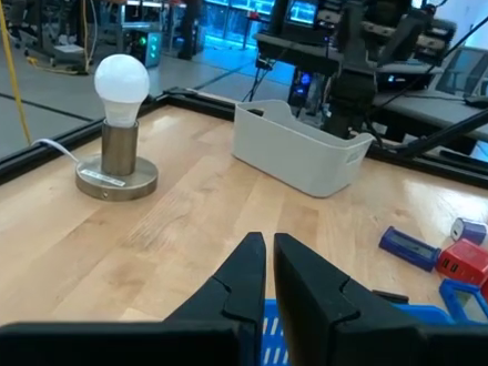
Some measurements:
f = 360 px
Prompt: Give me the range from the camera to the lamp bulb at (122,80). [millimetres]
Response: 380 millimetres.

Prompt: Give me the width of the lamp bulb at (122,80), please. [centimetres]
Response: 5.6 centimetres.

